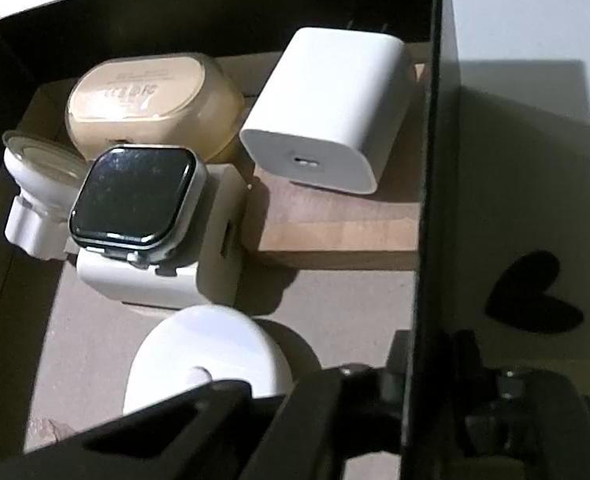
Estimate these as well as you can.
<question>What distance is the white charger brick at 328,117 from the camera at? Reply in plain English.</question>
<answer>Maybe 0.161 metres.</answer>
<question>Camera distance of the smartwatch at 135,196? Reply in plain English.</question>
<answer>Approximately 0.180 metres.</answer>
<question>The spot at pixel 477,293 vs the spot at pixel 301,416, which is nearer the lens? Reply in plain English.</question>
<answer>the spot at pixel 301,416</answer>
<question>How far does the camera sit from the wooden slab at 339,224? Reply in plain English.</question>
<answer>The camera is 0.181 metres from the wooden slab at 339,224.</answer>
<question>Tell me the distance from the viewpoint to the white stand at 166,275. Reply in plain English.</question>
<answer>The camera is 0.178 metres from the white stand at 166,275.</answer>
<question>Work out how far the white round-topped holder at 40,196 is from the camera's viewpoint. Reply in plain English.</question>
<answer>I'd estimate 0.201 metres.</answer>
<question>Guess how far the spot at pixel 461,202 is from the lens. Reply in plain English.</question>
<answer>Its depth is about 0.191 metres.</answer>
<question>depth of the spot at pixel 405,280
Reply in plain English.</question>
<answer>The spot at pixel 405,280 sits about 0.181 metres away.</answer>
